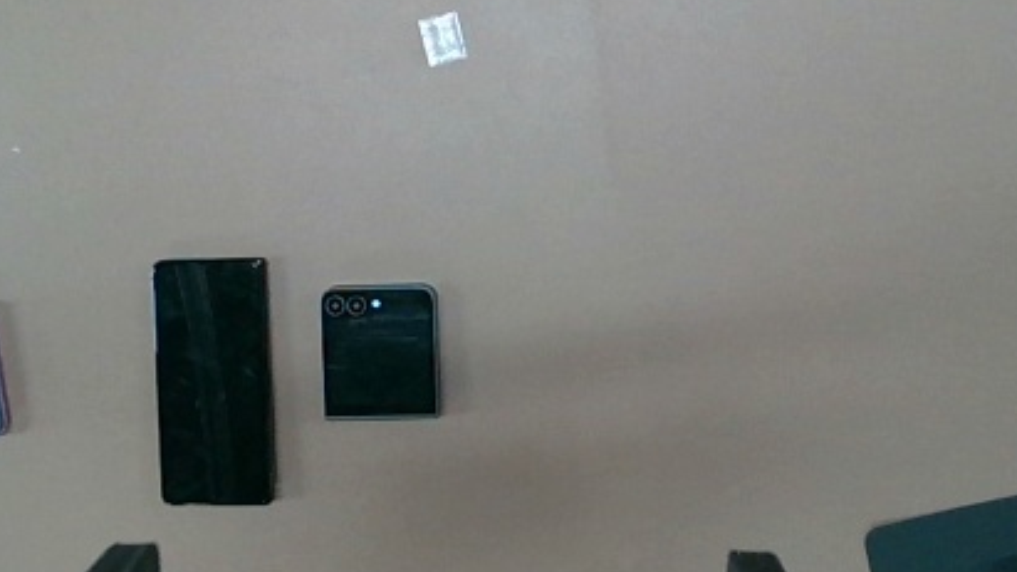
What's the depth to the small black phone near [382, 328], in m? 0.603 m
narrower than 0.11 m, the small black phone near [382, 328]? Reply YES or NO. YES
